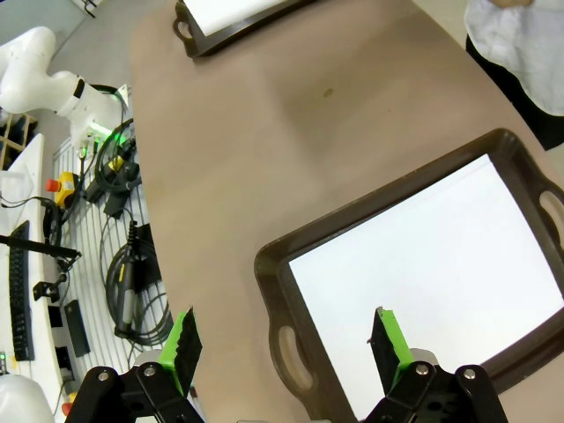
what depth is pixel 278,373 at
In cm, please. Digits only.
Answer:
35.0
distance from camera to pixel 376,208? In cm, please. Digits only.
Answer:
38.5
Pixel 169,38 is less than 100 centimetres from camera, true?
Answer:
Yes.
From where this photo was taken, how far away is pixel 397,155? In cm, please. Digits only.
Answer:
40.4
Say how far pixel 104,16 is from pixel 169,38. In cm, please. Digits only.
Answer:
331.2
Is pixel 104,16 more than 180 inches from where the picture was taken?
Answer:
No.
